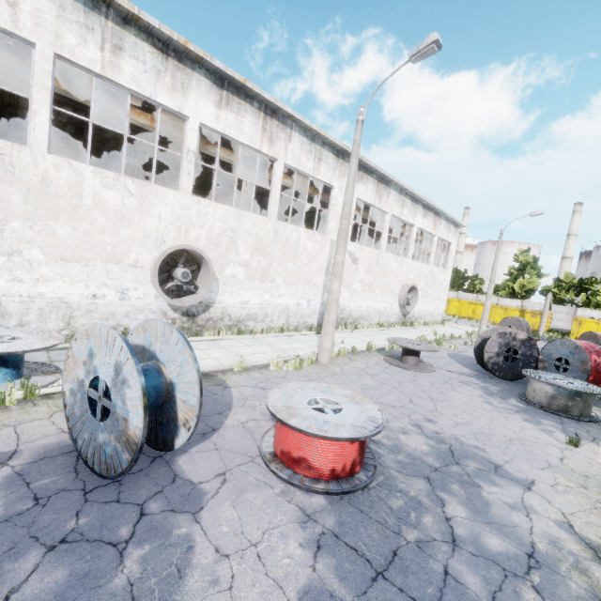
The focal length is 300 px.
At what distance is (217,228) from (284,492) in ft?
33.0

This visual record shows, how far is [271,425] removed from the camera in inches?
239

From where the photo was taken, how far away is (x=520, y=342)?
12.0 meters

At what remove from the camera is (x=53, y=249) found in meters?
8.66

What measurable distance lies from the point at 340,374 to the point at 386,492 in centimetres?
541

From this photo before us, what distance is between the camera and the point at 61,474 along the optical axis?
4.04 m

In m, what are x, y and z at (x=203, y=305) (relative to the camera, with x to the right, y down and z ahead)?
(-3.93, 0.21, 12.15)

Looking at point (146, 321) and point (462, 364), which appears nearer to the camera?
point (146, 321)

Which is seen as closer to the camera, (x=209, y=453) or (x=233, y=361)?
(x=209, y=453)

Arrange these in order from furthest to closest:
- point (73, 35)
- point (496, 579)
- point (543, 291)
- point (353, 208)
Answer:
point (543, 291) > point (353, 208) > point (73, 35) > point (496, 579)

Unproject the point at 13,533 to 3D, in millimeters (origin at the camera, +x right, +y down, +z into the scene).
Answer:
(-3017, 2454, 3160)

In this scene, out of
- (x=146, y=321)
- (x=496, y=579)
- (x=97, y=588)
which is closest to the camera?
(x=97, y=588)

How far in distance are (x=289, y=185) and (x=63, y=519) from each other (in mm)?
17436

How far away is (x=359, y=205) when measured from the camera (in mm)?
27625

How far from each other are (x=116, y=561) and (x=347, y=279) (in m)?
16.6

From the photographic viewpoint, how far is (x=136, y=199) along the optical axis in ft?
32.5

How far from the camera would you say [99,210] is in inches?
364

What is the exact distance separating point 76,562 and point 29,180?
30.4ft

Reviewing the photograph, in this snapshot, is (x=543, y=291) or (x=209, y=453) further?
(x=543, y=291)

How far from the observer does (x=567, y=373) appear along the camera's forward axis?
11.3m

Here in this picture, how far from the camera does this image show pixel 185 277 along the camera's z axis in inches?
426

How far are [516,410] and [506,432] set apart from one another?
2.10 meters

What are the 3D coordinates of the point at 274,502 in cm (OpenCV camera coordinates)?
(-35, 275, 408)
